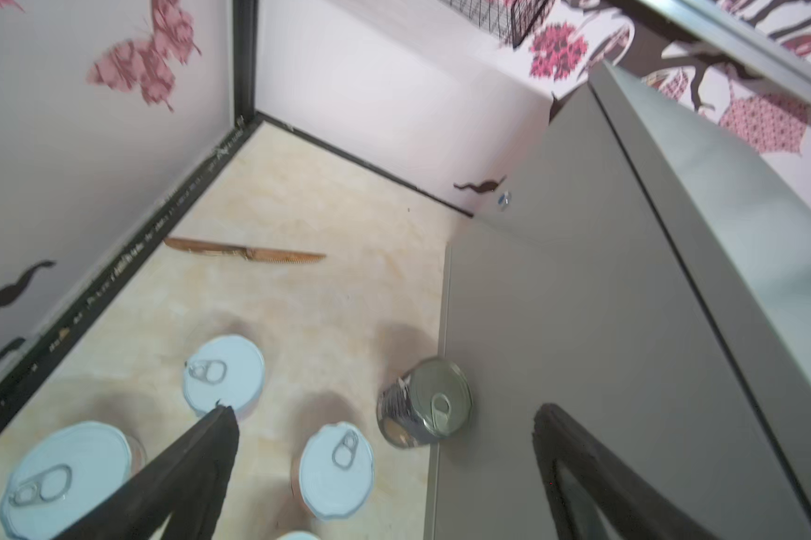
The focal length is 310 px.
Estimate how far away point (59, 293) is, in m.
0.382
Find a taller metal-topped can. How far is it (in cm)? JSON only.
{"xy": [429, 404], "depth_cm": 32.3}
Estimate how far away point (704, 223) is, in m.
0.187
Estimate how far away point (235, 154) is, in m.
0.550
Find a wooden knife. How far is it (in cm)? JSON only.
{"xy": [245, 254], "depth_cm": 45.1}
